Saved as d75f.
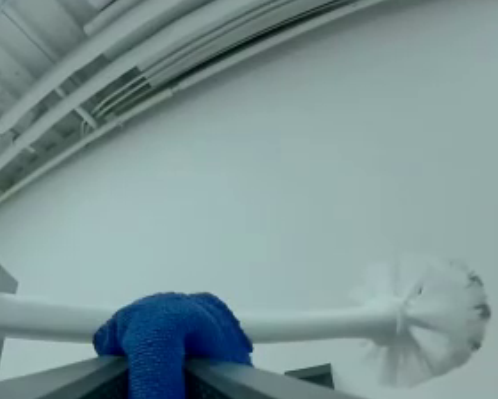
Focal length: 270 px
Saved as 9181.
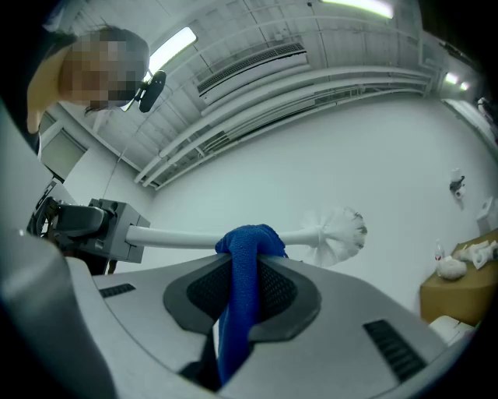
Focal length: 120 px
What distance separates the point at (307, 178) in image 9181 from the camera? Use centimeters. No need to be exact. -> Depth: 87 centimeters.
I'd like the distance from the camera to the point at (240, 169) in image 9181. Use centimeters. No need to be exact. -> The depth is 127 centimeters.
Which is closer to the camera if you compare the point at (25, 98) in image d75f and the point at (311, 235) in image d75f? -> Going with the point at (311, 235) in image d75f.
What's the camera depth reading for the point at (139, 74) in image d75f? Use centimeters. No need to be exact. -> That's 147 centimeters.
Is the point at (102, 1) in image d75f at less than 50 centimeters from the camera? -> nope
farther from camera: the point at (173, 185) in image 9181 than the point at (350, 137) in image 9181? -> yep
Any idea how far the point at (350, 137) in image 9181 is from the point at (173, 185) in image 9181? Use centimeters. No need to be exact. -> 250 centimeters or so.
